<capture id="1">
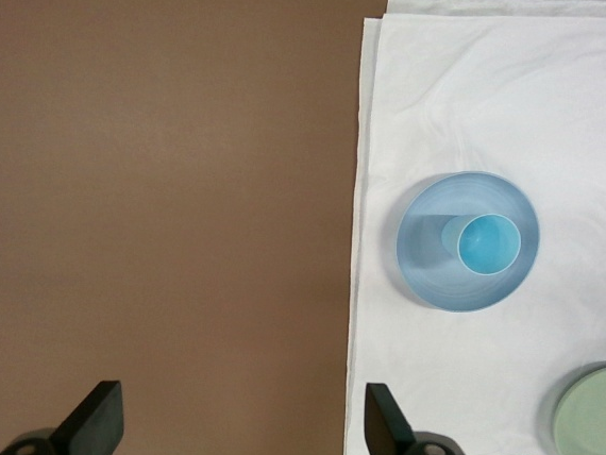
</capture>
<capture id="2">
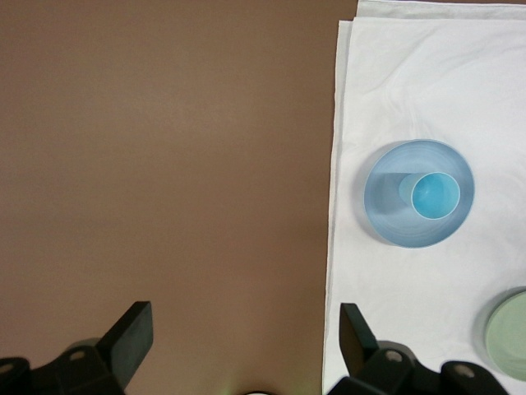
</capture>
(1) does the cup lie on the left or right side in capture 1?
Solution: right
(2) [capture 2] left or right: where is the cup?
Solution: right
